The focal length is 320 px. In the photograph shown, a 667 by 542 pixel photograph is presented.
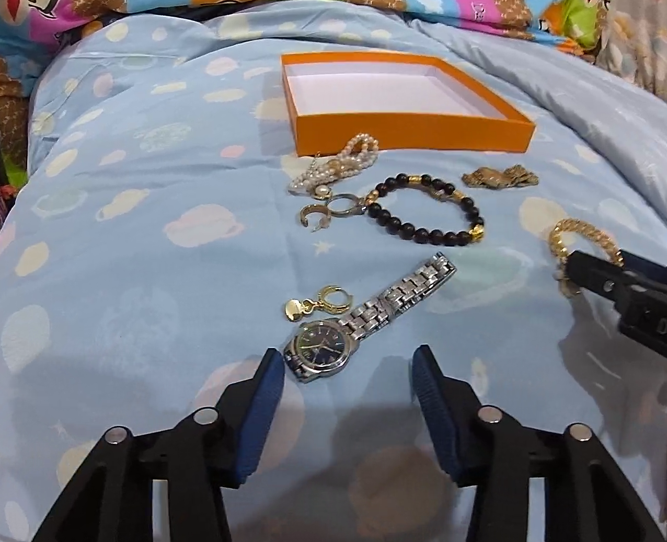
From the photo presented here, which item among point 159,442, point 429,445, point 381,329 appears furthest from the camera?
point 381,329

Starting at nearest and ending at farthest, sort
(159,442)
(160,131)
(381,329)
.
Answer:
1. (159,442)
2. (381,329)
3. (160,131)

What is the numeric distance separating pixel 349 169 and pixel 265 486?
185 millimetres

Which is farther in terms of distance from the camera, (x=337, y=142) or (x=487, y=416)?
(x=337, y=142)

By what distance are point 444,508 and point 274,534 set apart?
0.062 metres

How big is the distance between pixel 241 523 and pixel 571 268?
0.197 m

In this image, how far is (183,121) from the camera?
26.5cm

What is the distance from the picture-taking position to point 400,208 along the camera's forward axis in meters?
0.184

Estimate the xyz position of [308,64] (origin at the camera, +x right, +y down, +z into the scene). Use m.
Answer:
(-0.032, -0.245, 0.325)

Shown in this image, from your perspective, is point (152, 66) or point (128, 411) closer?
point (128, 411)

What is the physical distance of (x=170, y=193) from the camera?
0.643 ft

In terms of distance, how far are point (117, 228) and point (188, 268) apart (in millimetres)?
74

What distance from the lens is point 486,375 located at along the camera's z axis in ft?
0.399

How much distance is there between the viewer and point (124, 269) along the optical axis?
0.509 ft

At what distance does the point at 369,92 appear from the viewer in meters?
0.303

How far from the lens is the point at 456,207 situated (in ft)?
0.614

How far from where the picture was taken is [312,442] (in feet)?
0.350

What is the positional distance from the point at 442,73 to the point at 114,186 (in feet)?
1.284

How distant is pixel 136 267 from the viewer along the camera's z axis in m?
0.156

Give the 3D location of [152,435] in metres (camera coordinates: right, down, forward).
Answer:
(-0.052, 0.047, 0.073)

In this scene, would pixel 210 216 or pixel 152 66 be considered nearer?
pixel 210 216

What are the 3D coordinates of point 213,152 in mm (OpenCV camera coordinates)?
(-94, -92, 227)

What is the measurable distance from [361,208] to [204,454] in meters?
0.151
